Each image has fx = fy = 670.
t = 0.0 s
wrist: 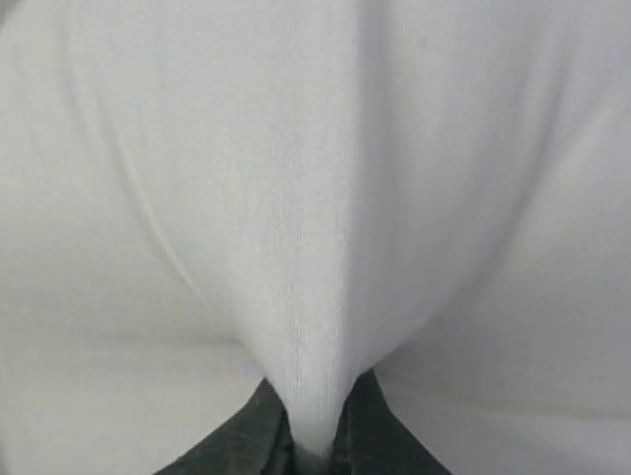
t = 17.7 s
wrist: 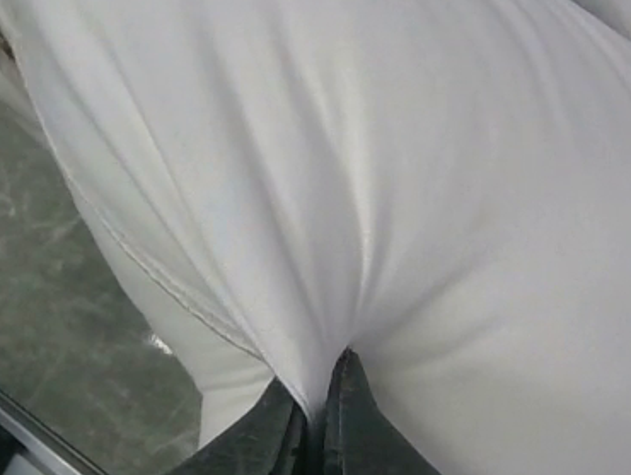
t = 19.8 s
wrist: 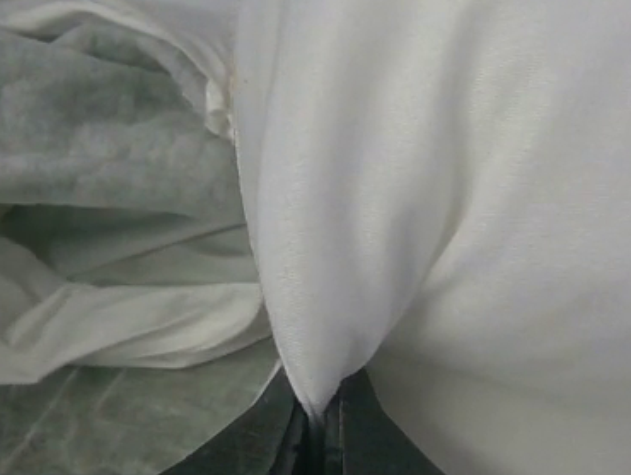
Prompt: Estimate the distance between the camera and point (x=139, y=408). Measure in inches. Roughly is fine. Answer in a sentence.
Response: Point (x=139, y=408) has a depth from the camera of 17 inches.

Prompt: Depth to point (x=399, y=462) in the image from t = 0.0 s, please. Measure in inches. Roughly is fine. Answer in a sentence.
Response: The range from the camera to point (x=399, y=462) in the image from t = 0.0 s is 3 inches.

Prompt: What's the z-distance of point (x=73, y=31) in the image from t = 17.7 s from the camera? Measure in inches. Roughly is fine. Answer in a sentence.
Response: The z-distance from the camera to point (x=73, y=31) in the image from t = 17.7 s is 7 inches.

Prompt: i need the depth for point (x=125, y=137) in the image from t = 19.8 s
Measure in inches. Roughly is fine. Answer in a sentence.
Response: Seen from the camera, point (x=125, y=137) in the image from t = 19.8 s lies at a depth of 15 inches.

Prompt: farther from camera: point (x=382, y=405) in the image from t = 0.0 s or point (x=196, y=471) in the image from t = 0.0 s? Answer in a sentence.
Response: Looking at point (x=382, y=405) in the image from t = 0.0 s and point (x=196, y=471) in the image from t = 0.0 s, the one further back is point (x=382, y=405) in the image from t = 0.0 s.

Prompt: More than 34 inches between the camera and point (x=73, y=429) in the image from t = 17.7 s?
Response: No

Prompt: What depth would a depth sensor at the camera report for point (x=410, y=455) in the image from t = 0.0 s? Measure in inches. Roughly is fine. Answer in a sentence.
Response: Point (x=410, y=455) in the image from t = 0.0 s sits 3 inches from the camera.

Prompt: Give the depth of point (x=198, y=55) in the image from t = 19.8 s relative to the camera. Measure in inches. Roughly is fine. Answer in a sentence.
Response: Point (x=198, y=55) in the image from t = 19.8 s sits 14 inches from the camera.

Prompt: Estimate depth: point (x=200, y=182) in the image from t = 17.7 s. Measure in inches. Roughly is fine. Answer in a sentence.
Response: The camera depth at point (x=200, y=182) in the image from t = 17.7 s is 6 inches.

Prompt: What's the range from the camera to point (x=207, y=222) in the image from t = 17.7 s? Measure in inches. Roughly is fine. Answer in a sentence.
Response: Point (x=207, y=222) in the image from t = 17.7 s has a depth from the camera of 6 inches.

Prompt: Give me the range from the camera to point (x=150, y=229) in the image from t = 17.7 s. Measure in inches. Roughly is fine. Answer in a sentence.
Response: From the lens, point (x=150, y=229) in the image from t = 17.7 s is about 6 inches away.

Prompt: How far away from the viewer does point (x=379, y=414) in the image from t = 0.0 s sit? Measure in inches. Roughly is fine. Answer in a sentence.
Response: From the lens, point (x=379, y=414) in the image from t = 0.0 s is about 4 inches away.

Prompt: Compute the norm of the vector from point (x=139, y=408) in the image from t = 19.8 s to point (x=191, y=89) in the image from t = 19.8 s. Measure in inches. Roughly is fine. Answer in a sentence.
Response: Going straight from point (x=139, y=408) in the image from t = 19.8 s to point (x=191, y=89) in the image from t = 19.8 s covers 8 inches.

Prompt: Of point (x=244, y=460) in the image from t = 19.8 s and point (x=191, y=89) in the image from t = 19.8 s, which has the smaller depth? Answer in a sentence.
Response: Of point (x=244, y=460) in the image from t = 19.8 s and point (x=191, y=89) in the image from t = 19.8 s, the lower depth value goes to point (x=244, y=460) in the image from t = 19.8 s.

